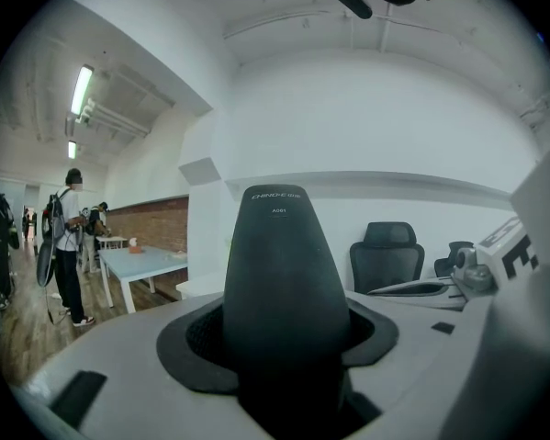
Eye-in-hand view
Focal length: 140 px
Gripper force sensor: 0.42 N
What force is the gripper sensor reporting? The gripper force sensor reports 0.42 N.
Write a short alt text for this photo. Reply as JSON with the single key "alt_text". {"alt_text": "Fisheye view of a white-walled room with a dark gripper part in front, an office chair on the right and people by a table on the left."}
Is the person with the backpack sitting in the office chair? No, the person with the backpack is standing on the left side of the room.
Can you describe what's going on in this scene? A wide fisheye view shows a bright room with white walls, a wooden floor and a dark, tapered piece of equipment in the foreground. On the left, people stand near a light-coloured table, and one of them wears a backpack. A black office chair sits against the wall on the right.
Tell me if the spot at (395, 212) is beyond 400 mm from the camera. Yep.
